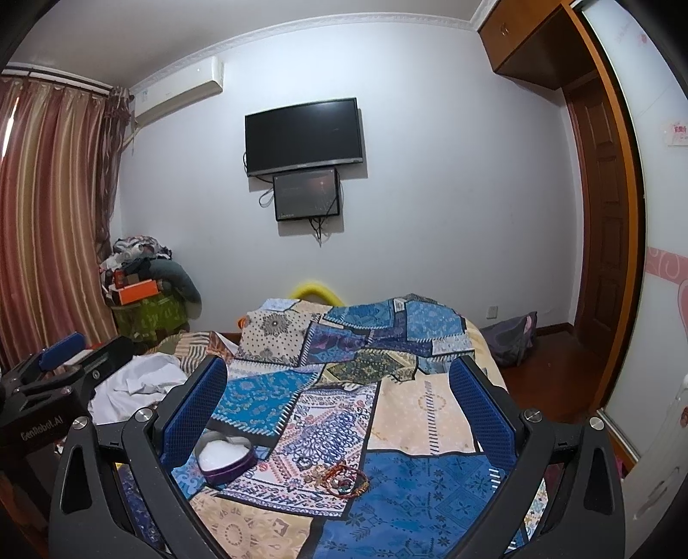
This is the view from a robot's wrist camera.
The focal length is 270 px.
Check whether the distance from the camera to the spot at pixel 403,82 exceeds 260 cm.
no
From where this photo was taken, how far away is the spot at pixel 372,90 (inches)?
54.2 in
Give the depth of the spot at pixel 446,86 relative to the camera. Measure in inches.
51.5 in
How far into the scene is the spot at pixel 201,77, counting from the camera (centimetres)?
129.2 cm
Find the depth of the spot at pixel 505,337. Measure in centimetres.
141.7 cm
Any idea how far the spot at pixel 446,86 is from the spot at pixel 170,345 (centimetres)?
230.2 cm
